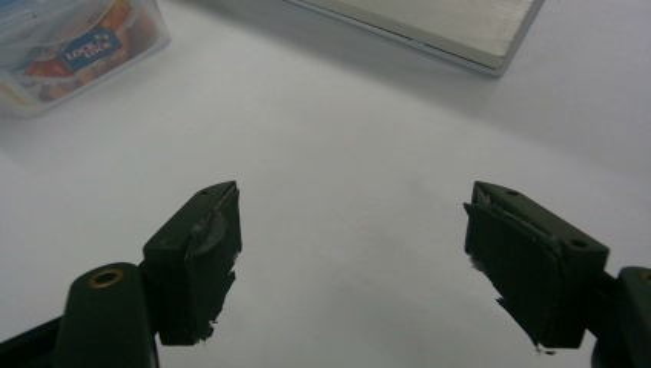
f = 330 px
depth of pixel [564, 324]: 0.068 metres
pixel [453, 195]-the container label seen at [91, 48] closer to camera: pixel [453, 195]
pixel [86, 296] z-depth: 0.060 metres
pixel [263, 39] compared to pixel [45, 279], nearer: pixel [45, 279]
